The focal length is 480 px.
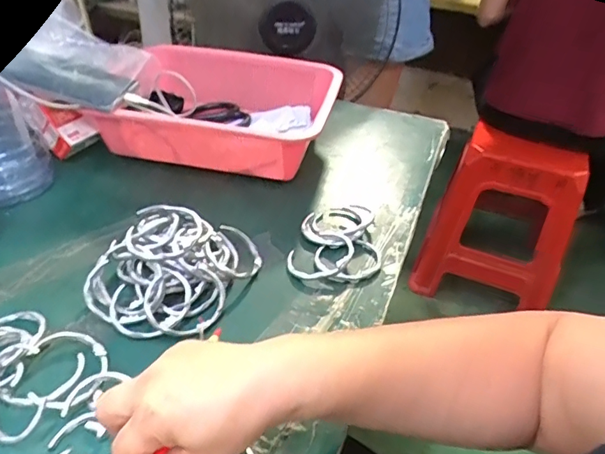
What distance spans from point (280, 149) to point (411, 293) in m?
1.108

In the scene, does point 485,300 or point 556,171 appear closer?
point 556,171

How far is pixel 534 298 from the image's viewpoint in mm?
1397

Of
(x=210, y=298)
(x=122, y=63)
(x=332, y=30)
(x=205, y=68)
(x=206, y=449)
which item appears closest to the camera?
(x=206, y=449)

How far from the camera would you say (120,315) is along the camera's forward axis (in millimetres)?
411

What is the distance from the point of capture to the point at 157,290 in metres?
0.411

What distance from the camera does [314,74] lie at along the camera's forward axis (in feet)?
2.184

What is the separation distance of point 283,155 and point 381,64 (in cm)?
44.2

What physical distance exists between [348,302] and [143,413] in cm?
22.2

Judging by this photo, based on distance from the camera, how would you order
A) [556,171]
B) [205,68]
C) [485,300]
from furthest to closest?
[485,300] > [556,171] > [205,68]

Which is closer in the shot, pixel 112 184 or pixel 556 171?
pixel 112 184

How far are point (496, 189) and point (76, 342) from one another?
3.811 feet

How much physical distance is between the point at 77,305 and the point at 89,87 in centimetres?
25.0

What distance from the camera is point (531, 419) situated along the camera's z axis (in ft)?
1.037

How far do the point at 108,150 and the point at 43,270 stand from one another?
0.202 metres

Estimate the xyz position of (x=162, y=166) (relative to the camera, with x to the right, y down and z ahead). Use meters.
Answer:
(-0.175, -0.075, 0.601)

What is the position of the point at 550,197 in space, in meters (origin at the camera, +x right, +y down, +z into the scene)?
(0.618, -0.072, 1.203)

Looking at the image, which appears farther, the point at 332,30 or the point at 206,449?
the point at 332,30

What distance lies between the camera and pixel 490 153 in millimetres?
1203

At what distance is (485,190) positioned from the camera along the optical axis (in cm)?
130.1

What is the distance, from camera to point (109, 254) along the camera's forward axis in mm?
427

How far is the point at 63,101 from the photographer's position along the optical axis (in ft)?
1.736

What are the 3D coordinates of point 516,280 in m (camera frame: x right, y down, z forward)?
(0.591, 0.147, 1.332)
